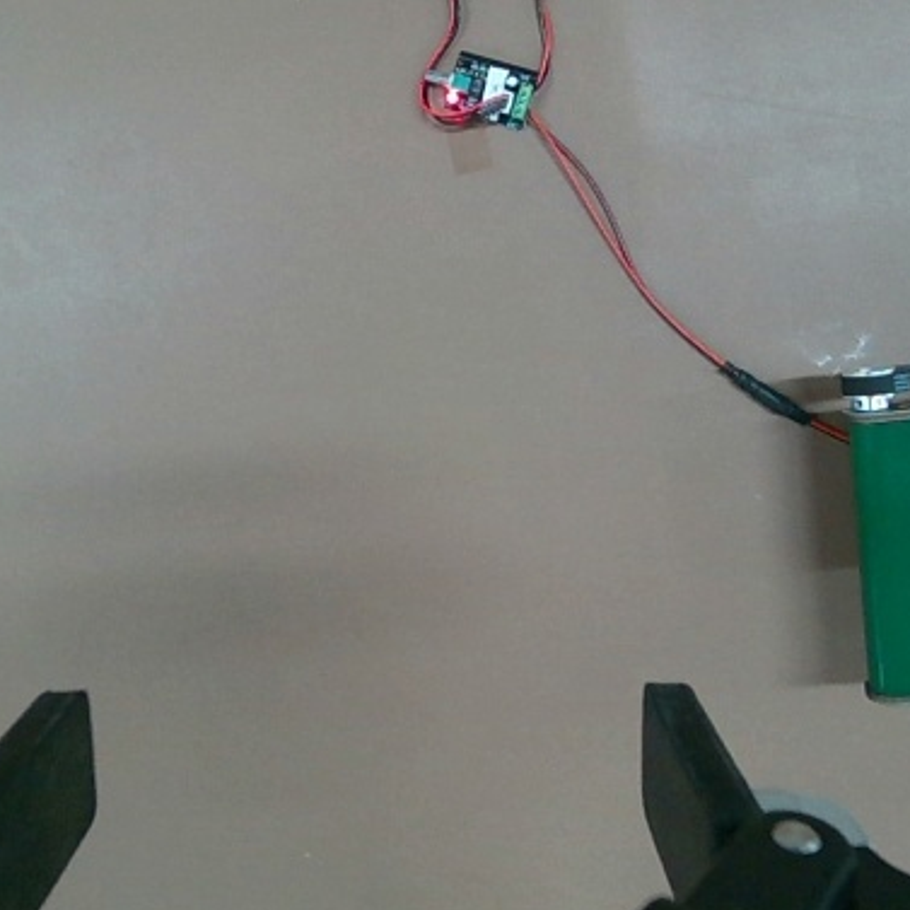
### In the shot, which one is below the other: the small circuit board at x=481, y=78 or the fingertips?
In the shot, the fingertips are below the small circuit board at x=481, y=78.

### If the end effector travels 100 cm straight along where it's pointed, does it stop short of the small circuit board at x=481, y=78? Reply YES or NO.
NO

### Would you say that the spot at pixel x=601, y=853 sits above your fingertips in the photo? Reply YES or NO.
NO.

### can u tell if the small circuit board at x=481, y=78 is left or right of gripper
I'm going with right.

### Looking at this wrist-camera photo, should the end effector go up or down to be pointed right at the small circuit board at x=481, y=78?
In the picture, up.

